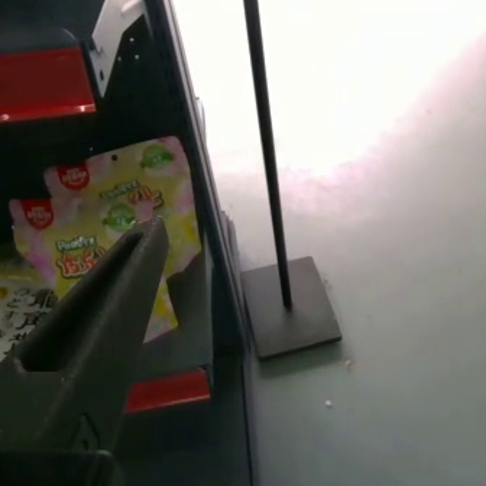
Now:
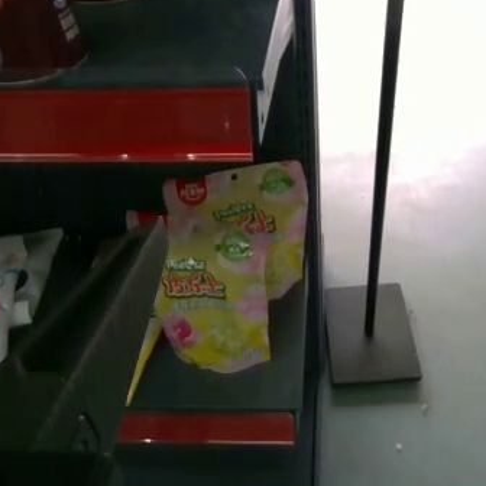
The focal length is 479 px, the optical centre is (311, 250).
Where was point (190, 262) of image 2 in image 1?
[80, 240]
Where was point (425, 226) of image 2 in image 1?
[331, 201]
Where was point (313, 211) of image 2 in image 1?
[201, 185]
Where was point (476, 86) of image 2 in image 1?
[363, 66]
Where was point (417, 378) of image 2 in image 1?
[337, 338]
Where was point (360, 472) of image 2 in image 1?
[296, 433]
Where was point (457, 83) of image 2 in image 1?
[345, 65]
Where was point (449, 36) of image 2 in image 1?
[333, 23]
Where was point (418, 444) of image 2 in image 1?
[346, 398]
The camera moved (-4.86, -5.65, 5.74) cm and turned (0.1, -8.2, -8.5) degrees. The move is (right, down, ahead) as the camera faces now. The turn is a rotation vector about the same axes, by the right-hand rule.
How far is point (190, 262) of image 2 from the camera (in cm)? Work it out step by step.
Same point in image 1: (80, 240)
Lens distortion: small
Without the rotation = (80, 240) rotated by (-0.1, 8.2, 8.5) degrees = (163, 214)
Parallax in y = 214 - 262 = -48 px
Pixels from centre = 214 - 250 = -36 px
Depth = (focal length × move down - pixels from centre × move ahead) / parallax = (479 × (-5.65) - (-36) × 5.74) / (-48) = (-2706.35 - (-206.64)) / (-48) = -2499.71 / (-48) = 52.1 cm
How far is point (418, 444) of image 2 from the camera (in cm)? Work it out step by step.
Same point in image 1: (346, 398)
Lens distortion: small
Without the rotation = (346, 398) rotated by (-0.1, 8.2, 8.5) degrees = (393, 410)
Parallax in y = 410 - 444 = -34 px
Pixels from centre = 410 - 250 = 160 px
Depth = (focal length × move down - pixels from centre × move ahead) / parallax = (479 × (-5.65) - 160 × 5.74) / (-34) = (-2706.35 - 918.4) / (-34) = -3624.75 / (-34) = 106.6 cm
